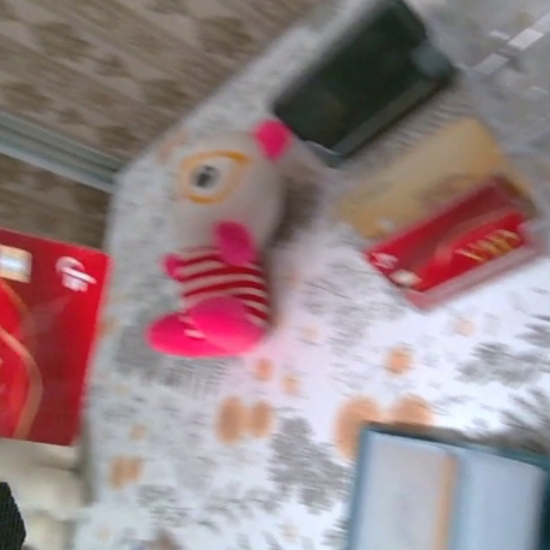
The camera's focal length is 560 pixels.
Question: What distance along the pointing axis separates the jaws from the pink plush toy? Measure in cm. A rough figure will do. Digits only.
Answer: 35

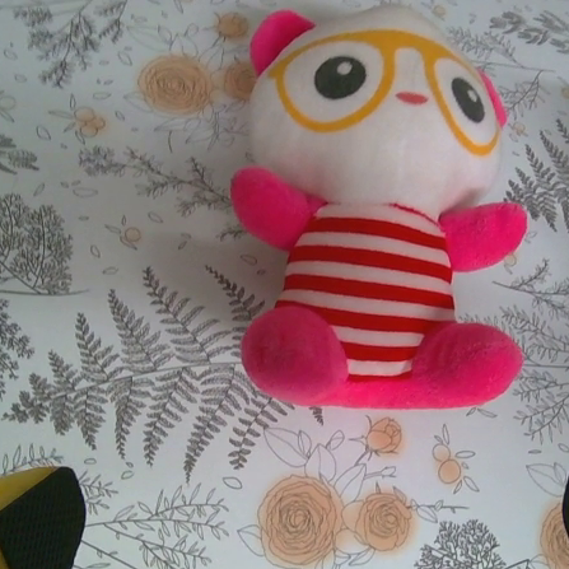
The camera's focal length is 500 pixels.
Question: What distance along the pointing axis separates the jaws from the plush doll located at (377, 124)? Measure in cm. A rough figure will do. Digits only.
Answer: 14

